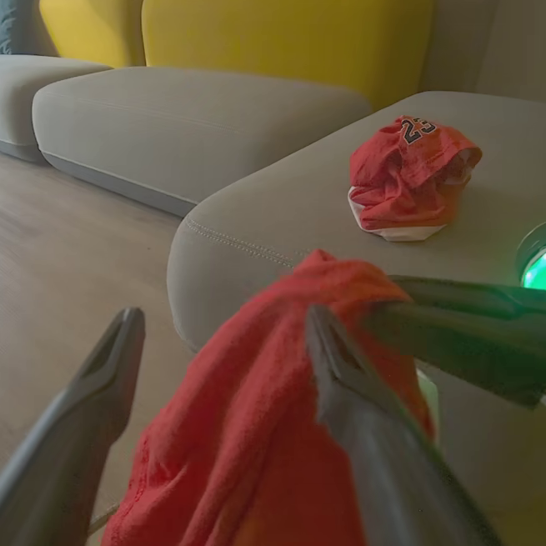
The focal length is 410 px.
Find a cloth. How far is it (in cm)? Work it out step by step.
Location: (416, 162)
Endpoints: (381, 235), (431, 122)
Apparent span = √((431 − 381)² + (235 − 122)²) = 124 px
Real span ≈ 13.4 cm
Distance from the camera = focal length × real span ÷ apparent span = 410 × 13.4 ÷ 124 = 44.3 cm
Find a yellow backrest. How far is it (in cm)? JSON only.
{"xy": [330, 32], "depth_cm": 124.7}
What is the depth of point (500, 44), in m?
1.34
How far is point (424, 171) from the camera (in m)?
0.45
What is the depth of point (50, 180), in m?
1.61
